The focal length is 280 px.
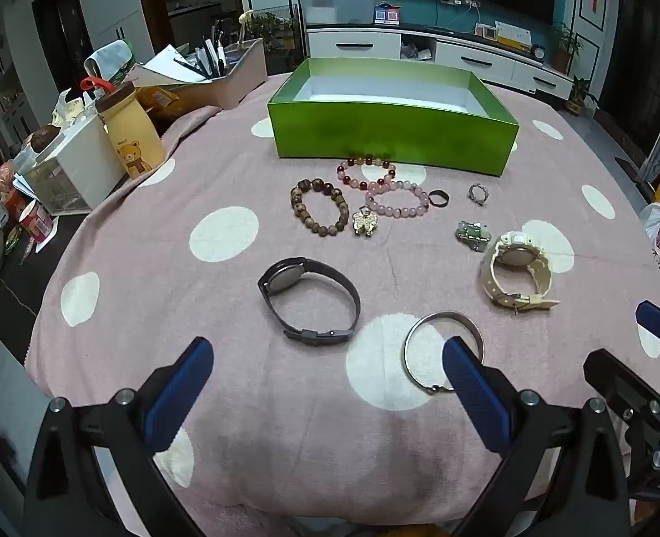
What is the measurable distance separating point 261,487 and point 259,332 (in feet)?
0.368

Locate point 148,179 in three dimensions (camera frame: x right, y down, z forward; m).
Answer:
(-0.254, -0.122, 0.316)

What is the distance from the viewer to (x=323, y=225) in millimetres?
250

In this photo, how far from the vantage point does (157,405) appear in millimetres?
63

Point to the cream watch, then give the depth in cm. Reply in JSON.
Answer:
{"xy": [515, 272], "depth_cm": 21.0}

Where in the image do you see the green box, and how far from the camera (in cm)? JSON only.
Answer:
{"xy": [390, 137], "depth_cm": 27.0}

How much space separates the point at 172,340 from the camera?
19.3 centimetres

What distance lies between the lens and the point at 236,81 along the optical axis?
402mm

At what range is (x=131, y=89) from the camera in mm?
244

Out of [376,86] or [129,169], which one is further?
[376,86]

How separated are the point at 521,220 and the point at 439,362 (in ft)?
0.603

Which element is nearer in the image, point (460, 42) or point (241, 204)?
point (241, 204)

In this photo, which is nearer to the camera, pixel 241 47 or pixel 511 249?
pixel 511 249

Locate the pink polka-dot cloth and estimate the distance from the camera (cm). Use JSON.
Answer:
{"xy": [144, 288], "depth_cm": 22.1}

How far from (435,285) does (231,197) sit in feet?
0.724

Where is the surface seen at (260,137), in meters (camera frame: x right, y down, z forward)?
(-0.096, -0.180, 0.349)

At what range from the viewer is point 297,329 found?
0.645 feet

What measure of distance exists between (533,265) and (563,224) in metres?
0.115

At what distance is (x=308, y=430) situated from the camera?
15.7cm

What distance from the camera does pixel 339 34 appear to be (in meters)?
1.308
